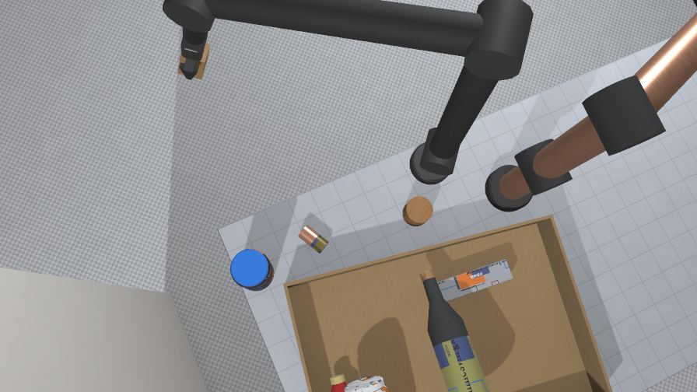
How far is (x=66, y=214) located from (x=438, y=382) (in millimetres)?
1436

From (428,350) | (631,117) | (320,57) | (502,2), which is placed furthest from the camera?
(320,57)

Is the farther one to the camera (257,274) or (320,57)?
(320,57)

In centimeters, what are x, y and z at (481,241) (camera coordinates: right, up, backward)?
(30.3, -10.3, -122.5)

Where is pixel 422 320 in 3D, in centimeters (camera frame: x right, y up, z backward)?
(16.2, -27.1, -117.7)

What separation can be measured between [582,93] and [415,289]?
64.2 cm

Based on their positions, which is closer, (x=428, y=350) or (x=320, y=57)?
(x=428, y=350)

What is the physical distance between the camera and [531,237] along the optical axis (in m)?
1.236

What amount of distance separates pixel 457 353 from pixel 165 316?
1.003 meters

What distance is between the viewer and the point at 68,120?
6.446 feet

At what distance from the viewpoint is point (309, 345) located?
114.6 cm

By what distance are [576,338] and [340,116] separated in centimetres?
118.7

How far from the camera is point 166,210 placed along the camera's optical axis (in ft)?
6.310

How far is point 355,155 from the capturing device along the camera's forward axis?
2.023 m

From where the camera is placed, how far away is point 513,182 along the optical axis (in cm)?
114.3

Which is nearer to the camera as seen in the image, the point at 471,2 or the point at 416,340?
the point at 416,340

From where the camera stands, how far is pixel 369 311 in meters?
1.172

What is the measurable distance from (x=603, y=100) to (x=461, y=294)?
1.778ft

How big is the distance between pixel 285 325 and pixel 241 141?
1.007 metres

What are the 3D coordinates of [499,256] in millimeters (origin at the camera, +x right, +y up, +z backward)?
(343, -137, -1221)

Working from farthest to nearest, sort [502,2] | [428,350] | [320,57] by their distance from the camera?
1. [320,57]
2. [428,350]
3. [502,2]

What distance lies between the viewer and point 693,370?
1.949 m

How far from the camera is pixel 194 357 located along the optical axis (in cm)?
182.5
